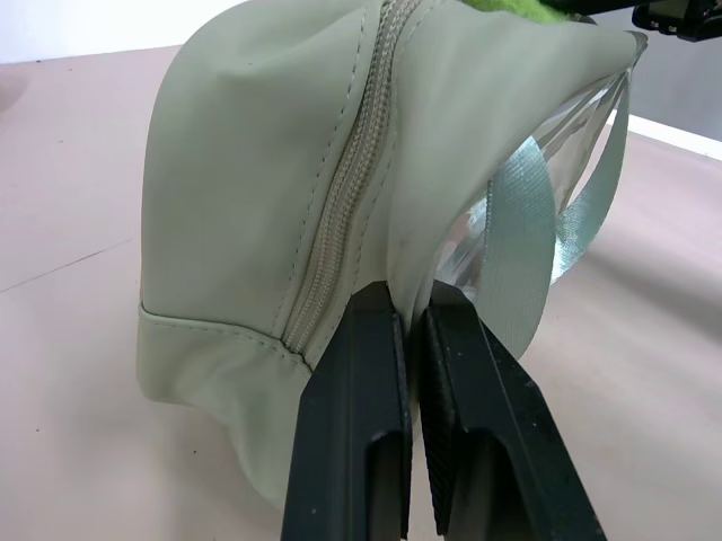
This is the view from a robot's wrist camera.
[request] I need to know if the zipper seen at column 345, row 193 is closer than 6 cm to the camera.
(A) Yes
(B) No
[reply] B
[request] Depth to point column 595, row 188, please.
(A) 10.1 cm
(B) 18.0 cm
(C) 32.3 cm
(D) 5.6 cm
[reply] B
[request] Point column 264, row 287 — depth?
(A) 23.1 cm
(B) 84.7 cm
(C) 44.3 cm
(D) 12.1 cm
[reply] D
[request] Depth of point column 582, row 400 from the viewer?
(A) 21.3 cm
(B) 37.1 cm
[reply] A
[request] Report the depth value at point column 293, row 310.
(A) 125.6 cm
(B) 12.1 cm
(C) 26.5 cm
(D) 57.7 cm
[reply] B
[request] How much more depth does point column 322, row 125 have than point column 414, row 301? (in cm)
[reply] 2.0 cm
[request] what depth is point column 455, row 345 at
(A) 10.2 cm
(B) 6.8 cm
(C) 4.6 cm
[reply] B
[request] What distance separates point column 322, row 125 from point column 582, row 400?
(A) 18.8 cm
(B) 9.8 cm
[reply] A
